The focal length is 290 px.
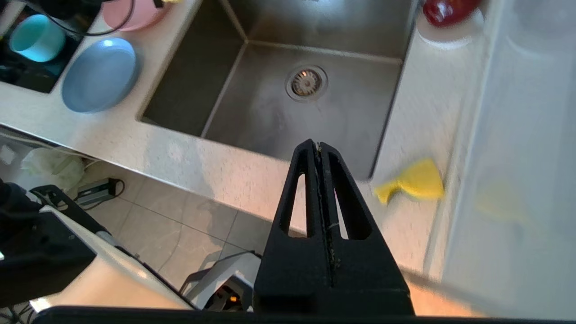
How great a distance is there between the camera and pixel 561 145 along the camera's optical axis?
0.40 m

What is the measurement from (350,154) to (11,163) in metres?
2.57

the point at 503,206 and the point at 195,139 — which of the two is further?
the point at 195,139

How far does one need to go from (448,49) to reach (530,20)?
0.13 m

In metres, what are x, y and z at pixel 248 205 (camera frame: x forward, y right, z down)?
(0.496, -0.074, 0.072)

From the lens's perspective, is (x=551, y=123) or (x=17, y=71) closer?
(x=551, y=123)

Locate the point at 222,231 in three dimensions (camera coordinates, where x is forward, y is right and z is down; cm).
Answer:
(152.8, -36.4, 36.1)

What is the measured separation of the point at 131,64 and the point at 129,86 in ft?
0.22

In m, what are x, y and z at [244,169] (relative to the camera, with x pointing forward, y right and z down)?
(0.522, -0.086, 0.011)

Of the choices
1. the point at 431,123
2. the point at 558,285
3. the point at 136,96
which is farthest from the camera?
the point at 136,96

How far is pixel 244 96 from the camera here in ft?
2.77

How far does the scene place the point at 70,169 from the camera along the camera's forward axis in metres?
1.76

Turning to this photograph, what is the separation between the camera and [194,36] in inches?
28.67

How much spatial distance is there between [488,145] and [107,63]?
2.774 feet

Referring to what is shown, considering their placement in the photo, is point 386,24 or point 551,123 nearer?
point 551,123

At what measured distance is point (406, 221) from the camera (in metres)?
0.44

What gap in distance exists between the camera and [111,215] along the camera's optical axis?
1.74 m

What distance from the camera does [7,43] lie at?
0.83 metres

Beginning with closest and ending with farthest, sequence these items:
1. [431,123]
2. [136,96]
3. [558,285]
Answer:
[558,285]
[431,123]
[136,96]

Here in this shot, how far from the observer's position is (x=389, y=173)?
46.4cm

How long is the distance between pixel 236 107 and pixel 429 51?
20.46 inches

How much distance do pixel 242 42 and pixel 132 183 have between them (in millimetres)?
1315

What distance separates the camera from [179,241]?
1.57 metres
